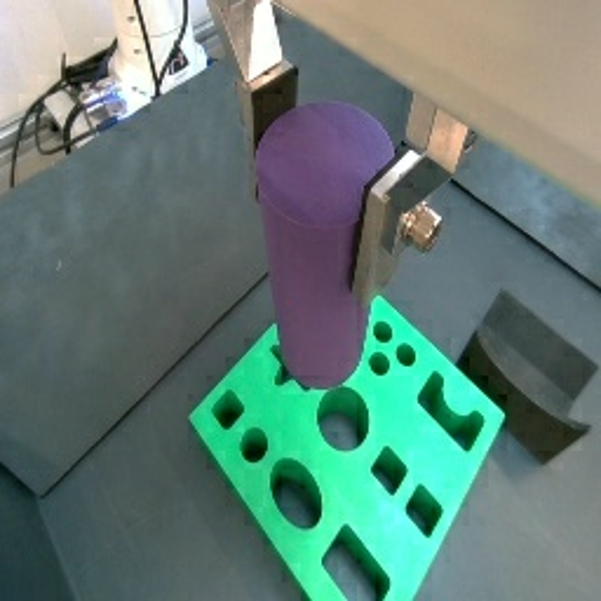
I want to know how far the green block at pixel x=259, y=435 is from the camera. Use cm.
Roughly 36.3 cm from the viewpoint.

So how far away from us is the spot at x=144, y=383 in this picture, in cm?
Close to 41.5 cm.

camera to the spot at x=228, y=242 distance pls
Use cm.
Close to 46.5 cm.

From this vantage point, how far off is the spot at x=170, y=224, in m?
I'd say 0.422 m.

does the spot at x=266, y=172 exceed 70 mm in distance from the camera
Yes

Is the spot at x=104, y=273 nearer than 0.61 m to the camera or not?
Yes

